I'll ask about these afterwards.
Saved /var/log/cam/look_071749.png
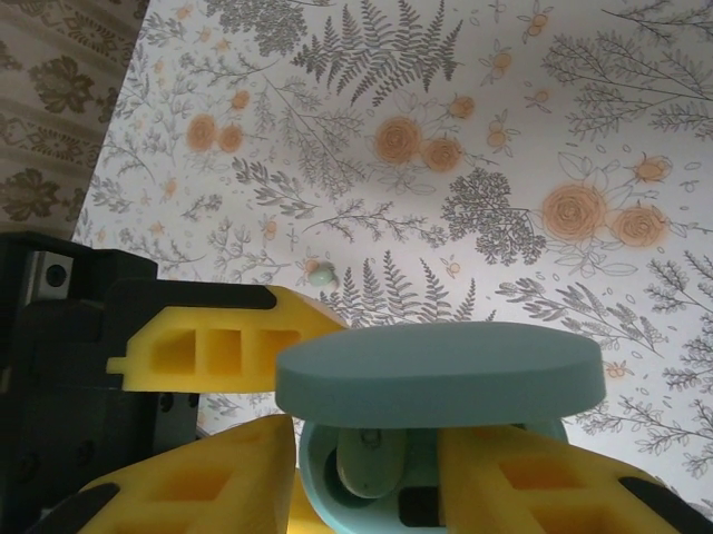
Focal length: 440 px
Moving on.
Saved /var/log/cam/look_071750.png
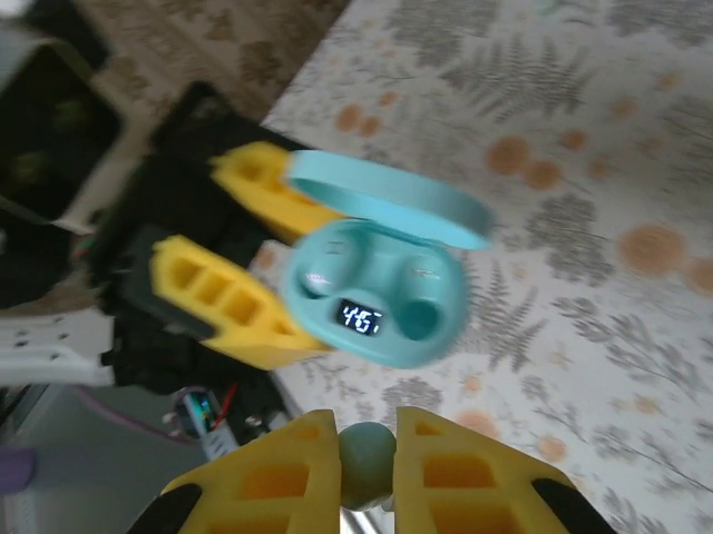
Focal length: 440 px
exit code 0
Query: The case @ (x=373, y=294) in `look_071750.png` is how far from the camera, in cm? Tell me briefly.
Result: Maybe 12.8 cm.
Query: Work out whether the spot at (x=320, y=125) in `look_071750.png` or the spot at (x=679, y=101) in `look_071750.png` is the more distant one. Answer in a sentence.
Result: The spot at (x=320, y=125) in `look_071750.png` is more distant.
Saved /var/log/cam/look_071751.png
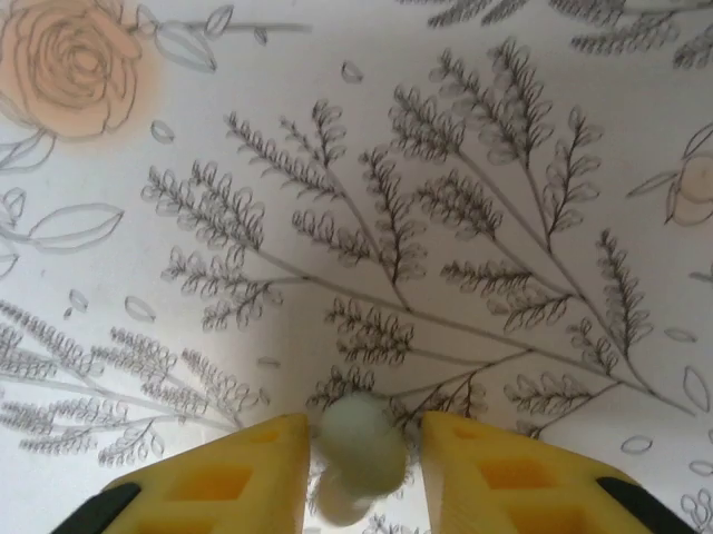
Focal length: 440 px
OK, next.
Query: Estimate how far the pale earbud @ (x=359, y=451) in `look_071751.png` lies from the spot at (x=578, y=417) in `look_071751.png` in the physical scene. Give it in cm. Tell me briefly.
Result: Roughly 4.8 cm.
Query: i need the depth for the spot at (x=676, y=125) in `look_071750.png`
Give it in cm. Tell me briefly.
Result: 33.3 cm, roughly.
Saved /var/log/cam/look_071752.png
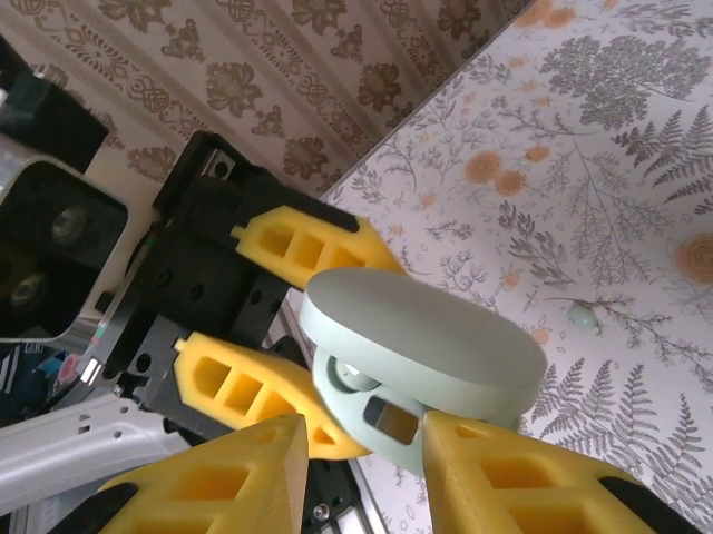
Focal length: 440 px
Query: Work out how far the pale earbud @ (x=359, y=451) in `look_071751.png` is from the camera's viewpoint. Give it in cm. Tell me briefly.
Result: Estimated at 8.8 cm.
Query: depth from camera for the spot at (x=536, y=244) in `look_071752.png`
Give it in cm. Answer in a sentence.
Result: The spot at (x=536, y=244) in `look_071752.png` sits about 38.8 cm away.
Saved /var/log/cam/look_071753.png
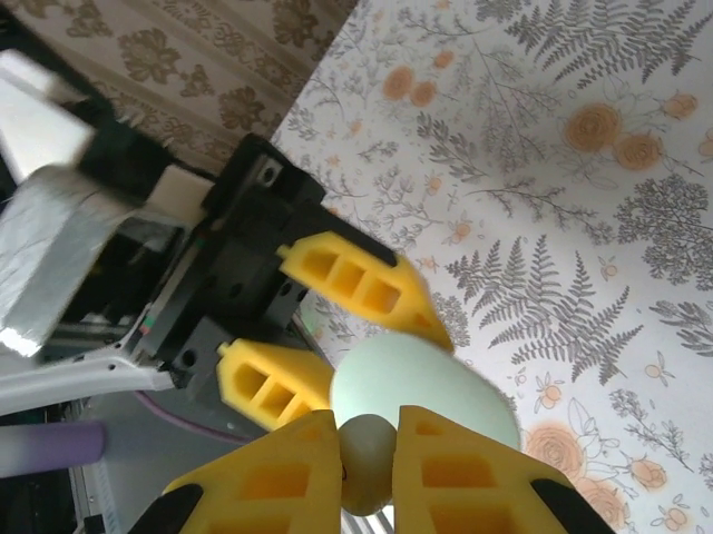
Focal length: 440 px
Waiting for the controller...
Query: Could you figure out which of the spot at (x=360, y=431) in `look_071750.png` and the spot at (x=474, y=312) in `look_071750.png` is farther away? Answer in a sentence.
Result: The more distant is the spot at (x=474, y=312) in `look_071750.png`.
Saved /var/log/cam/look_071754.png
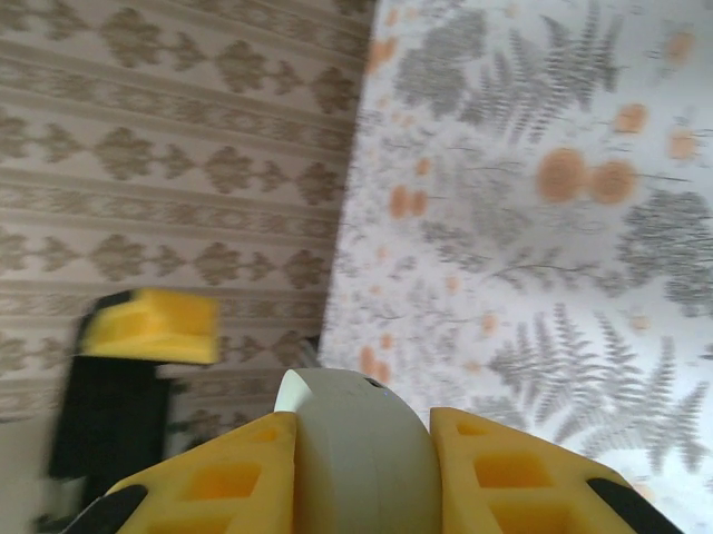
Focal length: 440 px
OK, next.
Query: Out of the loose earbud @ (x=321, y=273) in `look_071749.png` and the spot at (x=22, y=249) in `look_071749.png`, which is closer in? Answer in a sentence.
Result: The spot at (x=22, y=249) in `look_071749.png` is nearer the lens.
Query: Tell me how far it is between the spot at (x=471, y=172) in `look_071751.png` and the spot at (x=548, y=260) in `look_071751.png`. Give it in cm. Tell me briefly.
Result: Straight line: 2.3 cm.
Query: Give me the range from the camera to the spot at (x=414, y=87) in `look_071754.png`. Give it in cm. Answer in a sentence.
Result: The camera is 48.9 cm from the spot at (x=414, y=87) in `look_071754.png`.
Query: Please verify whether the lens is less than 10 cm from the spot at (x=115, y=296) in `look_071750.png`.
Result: no
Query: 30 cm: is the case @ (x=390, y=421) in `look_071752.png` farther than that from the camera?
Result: no
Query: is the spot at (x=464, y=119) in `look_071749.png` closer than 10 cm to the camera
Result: no
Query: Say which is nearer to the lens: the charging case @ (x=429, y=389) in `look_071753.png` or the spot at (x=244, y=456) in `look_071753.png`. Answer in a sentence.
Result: That would be the spot at (x=244, y=456) in `look_071753.png`.
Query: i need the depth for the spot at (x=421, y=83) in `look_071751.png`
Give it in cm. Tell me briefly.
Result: Depth: 7.9 cm.
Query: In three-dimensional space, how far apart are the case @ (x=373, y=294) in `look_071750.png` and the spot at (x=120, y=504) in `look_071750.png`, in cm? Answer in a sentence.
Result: It comes to 60.1 cm.
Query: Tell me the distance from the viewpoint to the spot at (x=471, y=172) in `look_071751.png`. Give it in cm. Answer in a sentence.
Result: That's 8.2 cm.
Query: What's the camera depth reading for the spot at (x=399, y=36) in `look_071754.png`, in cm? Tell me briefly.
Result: About 52.6 cm.
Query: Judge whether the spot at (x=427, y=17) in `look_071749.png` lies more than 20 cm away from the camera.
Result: yes
